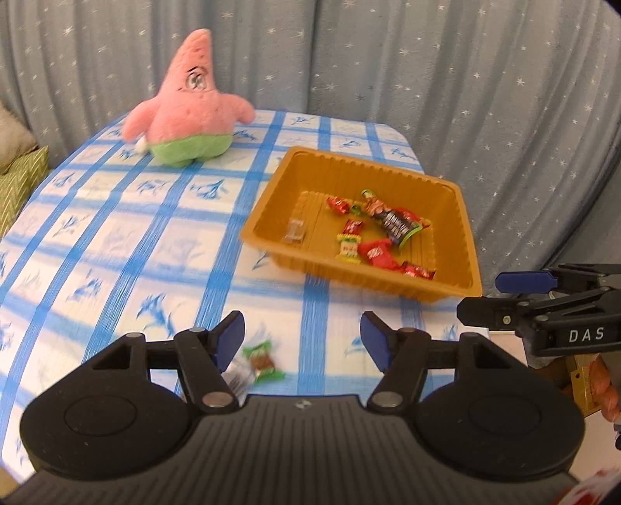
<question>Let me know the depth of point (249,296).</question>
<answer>approx. 12.8 inches</answer>
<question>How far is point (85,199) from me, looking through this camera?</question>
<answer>approx. 16.1 inches</answer>
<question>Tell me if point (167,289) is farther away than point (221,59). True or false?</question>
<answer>false</answer>
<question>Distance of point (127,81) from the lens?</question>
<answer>approx. 26.2 inches</answer>
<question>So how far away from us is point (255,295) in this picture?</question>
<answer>approx. 12.9 inches</answer>
